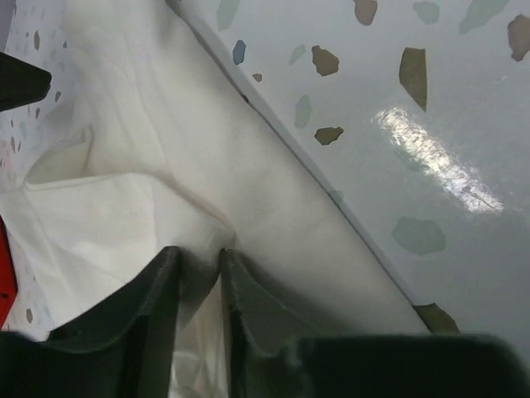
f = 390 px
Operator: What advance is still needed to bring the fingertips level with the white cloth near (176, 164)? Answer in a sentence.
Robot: In the gripper's forward direction, the gap from the tips to the white cloth near (176, 164) measures 3.4 cm.
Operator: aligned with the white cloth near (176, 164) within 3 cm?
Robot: yes
